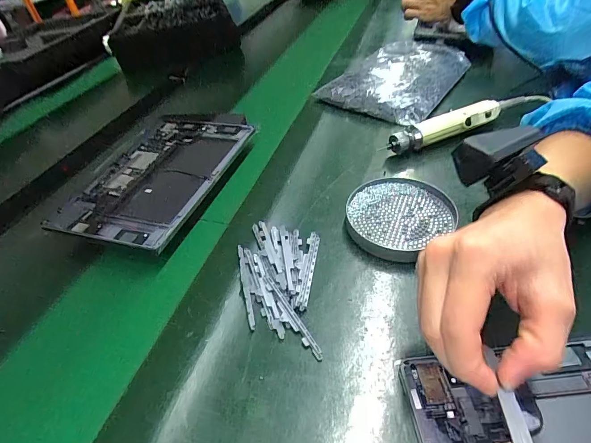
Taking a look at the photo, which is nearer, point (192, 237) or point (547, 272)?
point (547, 272)

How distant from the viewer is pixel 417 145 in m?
0.475

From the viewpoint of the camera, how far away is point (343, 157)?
1.615ft

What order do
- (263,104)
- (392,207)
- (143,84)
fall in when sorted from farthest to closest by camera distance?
(263,104)
(143,84)
(392,207)

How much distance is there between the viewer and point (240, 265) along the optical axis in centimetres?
35.5

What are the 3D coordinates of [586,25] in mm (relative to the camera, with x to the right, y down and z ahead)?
(427, -288, 518)

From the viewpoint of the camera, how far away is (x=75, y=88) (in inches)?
30.64

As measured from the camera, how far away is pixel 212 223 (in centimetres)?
41.4

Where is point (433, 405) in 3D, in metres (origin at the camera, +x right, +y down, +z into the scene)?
(0.099, 0.132, 0.254)

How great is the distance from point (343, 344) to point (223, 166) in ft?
0.887

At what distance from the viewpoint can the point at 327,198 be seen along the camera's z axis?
1.399ft

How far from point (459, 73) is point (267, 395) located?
2.143 ft

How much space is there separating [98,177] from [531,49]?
0.668 meters

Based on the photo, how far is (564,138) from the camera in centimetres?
32.0

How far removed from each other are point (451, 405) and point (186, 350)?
0.209 meters

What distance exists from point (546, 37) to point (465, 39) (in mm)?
192

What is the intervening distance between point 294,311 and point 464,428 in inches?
5.94

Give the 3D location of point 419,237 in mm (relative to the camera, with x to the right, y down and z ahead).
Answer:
(128, 17, 362)

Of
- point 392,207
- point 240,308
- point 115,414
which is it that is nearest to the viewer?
point 115,414

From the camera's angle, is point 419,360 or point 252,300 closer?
point 419,360

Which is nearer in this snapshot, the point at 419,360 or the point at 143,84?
the point at 419,360

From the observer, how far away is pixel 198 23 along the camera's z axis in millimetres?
819

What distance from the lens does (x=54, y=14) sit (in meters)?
2.140
